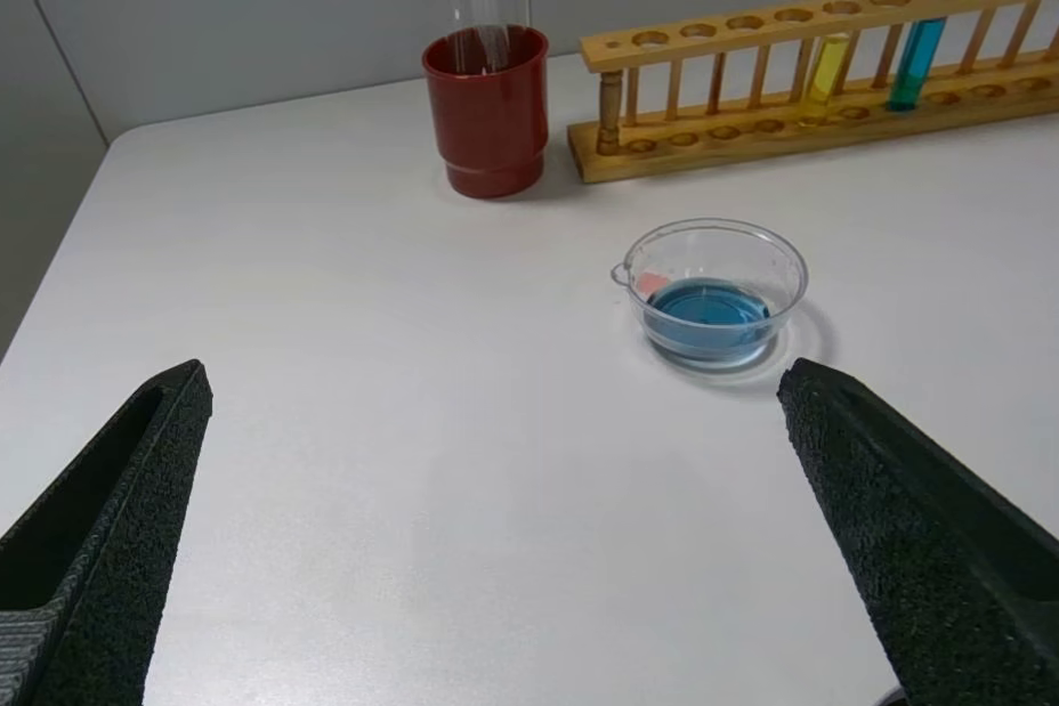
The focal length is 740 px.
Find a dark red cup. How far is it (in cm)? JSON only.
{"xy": [490, 118], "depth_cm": 46.8}
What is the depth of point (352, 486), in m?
0.357
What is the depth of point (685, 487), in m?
0.328
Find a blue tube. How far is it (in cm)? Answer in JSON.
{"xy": [916, 61], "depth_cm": 47.0}
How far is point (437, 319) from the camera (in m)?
0.432
